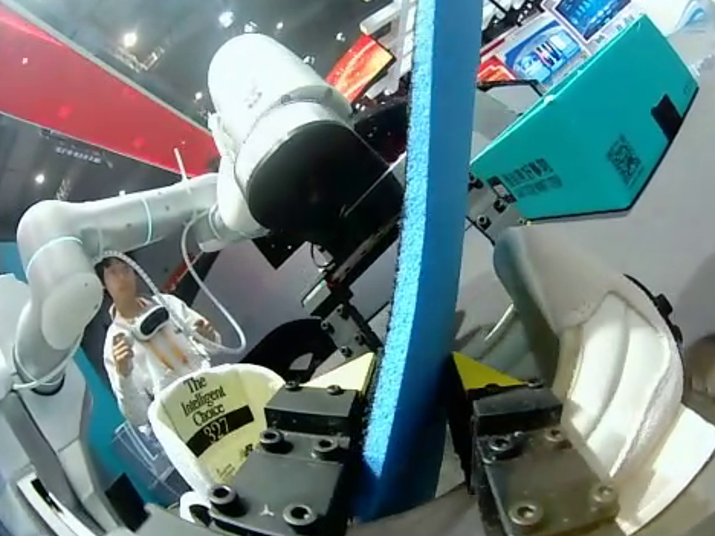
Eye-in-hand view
What distance separates point column 390, row 17 from the camera (feet)? Just the number. 18.0
Point column 245, row 283 and point column 338, row 28: which of them is farther from the lens? point column 338, row 28
Quick one: point column 529, row 51 nearer the lens than point column 475, row 428? no
Which is more close to camera, the blue underside at pixel column 414, row 238 or point column 168, row 235? blue underside at pixel column 414, row 238
Point column 292, row 150 is how far from the camera (feet)? Just the number. 0.5
Point column 292, row 150 and the blue underside at pixel column 414, row 238: distance (feet)? Just the number. 0.3
